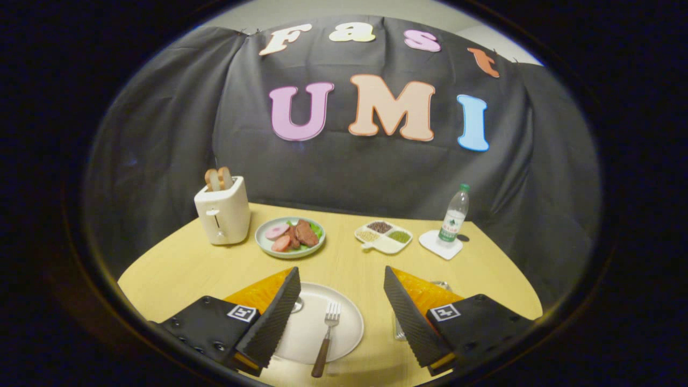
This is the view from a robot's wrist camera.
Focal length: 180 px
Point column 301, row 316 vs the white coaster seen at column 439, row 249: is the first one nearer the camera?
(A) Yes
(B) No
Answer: (A) Yes
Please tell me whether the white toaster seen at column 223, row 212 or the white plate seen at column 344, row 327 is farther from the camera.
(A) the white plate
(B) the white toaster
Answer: (B) the white toaster
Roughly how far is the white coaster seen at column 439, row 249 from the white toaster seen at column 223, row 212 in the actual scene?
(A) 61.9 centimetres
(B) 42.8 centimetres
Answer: (A) 61.9 centimetres
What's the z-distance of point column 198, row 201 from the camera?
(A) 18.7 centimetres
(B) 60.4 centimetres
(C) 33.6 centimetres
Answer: (C) 33.6 centimetres
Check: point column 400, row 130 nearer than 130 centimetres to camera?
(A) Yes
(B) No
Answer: (A) Yes
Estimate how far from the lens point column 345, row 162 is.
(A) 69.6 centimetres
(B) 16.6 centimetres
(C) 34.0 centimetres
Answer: (A) 69.6 centimetres
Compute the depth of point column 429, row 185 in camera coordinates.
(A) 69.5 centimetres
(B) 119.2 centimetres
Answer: (A) 69.5 centimetres
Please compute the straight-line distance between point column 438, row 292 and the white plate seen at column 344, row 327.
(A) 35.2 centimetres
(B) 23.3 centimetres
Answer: (B) 23.3 centimetres
